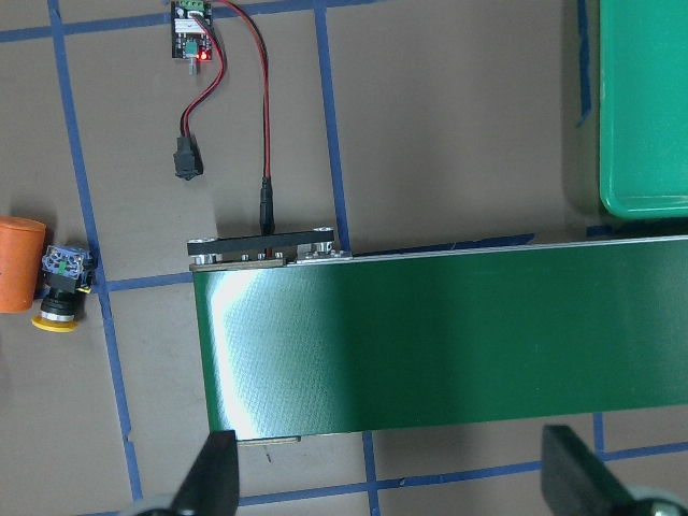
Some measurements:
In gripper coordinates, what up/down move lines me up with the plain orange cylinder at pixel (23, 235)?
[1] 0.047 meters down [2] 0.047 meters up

2

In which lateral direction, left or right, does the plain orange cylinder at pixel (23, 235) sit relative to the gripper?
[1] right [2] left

2

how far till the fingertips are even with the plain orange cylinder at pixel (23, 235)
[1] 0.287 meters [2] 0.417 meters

1

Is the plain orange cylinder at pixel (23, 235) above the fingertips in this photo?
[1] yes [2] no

1

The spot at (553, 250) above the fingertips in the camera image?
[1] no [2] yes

2

